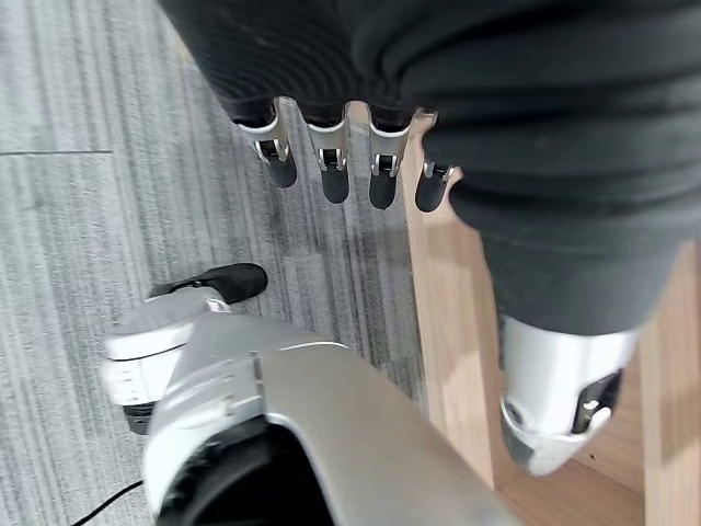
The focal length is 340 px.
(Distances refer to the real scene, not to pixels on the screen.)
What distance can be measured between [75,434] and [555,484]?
0.903 metres

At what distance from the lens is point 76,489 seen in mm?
524

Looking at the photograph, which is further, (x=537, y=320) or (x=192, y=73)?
(x=192, y=73)

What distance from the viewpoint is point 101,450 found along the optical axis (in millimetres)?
536

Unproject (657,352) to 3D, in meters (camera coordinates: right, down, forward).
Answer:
(0.316, 0.075, 0.364)

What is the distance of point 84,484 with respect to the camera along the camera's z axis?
0.528 m

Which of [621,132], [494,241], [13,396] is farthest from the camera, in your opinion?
[13,396]

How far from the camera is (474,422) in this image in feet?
2.474

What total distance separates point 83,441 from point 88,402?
0.059 metres

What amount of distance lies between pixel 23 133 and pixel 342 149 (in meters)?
0.583

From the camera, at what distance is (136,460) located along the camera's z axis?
1.819 feet

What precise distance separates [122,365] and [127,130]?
0.421 metres

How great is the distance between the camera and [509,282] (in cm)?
6.7

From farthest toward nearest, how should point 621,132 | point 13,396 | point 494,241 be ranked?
1. point 13,396
2. point 494,241
3. point 621,132

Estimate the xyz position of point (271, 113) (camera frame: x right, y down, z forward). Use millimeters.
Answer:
(-31, -60, 122)

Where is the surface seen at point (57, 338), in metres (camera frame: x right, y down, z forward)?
(-0.445, 0.084, 0.510)

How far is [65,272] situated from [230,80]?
59.0 centimetres

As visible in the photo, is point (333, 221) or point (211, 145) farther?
point (333, 221)

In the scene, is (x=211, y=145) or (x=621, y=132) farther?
(x=211, y=145)

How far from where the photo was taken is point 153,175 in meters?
0.547

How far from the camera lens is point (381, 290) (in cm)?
72.0

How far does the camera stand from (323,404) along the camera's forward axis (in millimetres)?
110

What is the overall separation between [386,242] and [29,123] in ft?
1.942
